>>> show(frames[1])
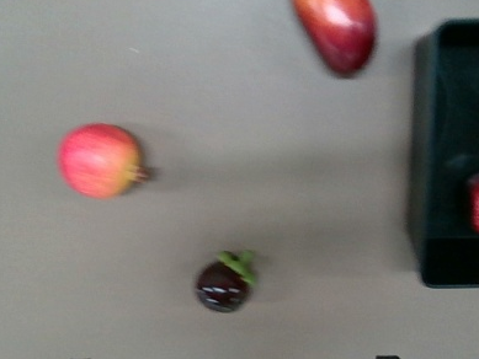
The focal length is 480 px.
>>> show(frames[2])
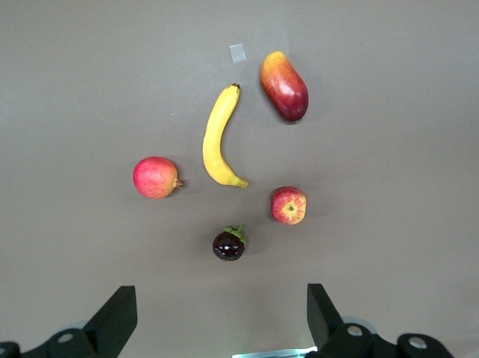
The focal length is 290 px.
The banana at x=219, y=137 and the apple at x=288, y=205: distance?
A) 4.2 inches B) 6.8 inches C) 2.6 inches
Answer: B
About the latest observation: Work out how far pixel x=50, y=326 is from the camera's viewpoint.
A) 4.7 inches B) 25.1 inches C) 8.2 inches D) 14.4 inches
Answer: B
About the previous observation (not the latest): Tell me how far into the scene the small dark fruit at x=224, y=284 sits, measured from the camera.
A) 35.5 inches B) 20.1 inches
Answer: B
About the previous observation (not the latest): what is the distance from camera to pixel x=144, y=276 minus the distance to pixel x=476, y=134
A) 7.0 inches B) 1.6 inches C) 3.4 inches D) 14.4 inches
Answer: C
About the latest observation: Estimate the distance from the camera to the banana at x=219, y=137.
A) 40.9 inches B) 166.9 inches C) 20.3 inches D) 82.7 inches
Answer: C
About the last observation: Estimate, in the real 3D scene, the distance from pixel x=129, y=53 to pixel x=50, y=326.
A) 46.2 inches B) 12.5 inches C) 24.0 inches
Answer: C
